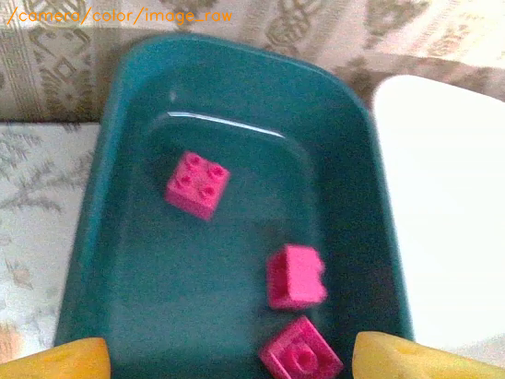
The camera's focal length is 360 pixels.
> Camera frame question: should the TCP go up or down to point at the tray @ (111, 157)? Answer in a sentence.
That's a move up.
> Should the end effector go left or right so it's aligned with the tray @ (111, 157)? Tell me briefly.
Left, that's it.
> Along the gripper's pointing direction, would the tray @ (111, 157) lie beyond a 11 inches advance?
no
